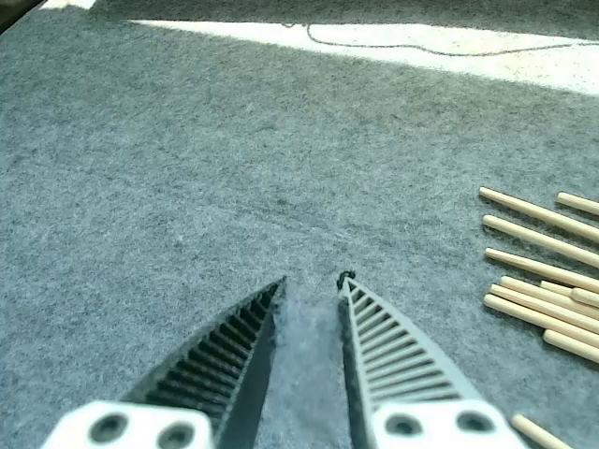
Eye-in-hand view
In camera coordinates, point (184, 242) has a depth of 9.5 inches.
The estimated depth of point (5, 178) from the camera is 11.6 inches.
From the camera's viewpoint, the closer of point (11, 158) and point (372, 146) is point (372, 146).
